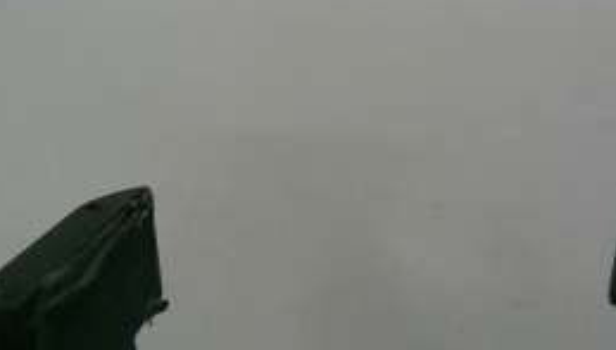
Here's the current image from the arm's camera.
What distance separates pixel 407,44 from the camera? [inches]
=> Around 8.3 in.
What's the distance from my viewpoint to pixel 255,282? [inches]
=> Around 5.9 in.
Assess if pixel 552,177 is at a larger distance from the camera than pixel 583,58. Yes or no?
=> No.
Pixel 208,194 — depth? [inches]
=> Around 6.7 in.
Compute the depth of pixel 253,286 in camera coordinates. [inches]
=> Around 5.9 in.
